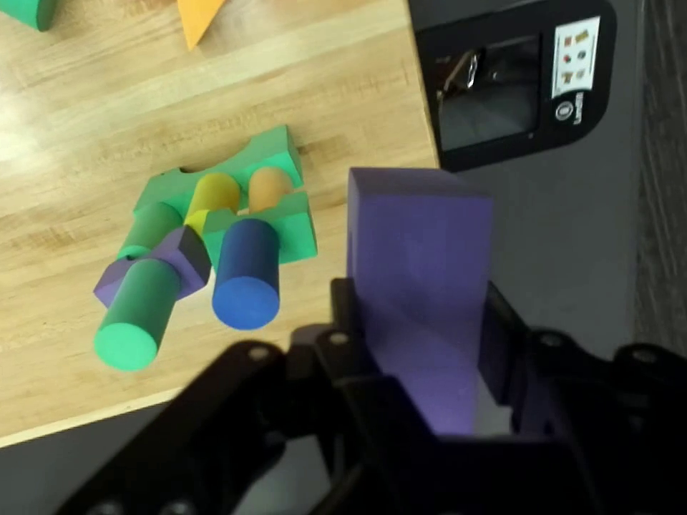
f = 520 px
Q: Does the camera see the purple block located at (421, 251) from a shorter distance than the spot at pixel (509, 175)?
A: yes
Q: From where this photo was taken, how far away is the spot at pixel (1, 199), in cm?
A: I'd estimate 52.2 cm.
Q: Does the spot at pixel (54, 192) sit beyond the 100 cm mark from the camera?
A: no
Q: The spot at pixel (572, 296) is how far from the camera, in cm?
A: 178.9 cm.
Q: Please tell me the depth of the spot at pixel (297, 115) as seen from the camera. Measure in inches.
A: Looks like 20.1 in.
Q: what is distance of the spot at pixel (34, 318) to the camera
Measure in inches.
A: Roughly 24.1 in from the viewpoint.
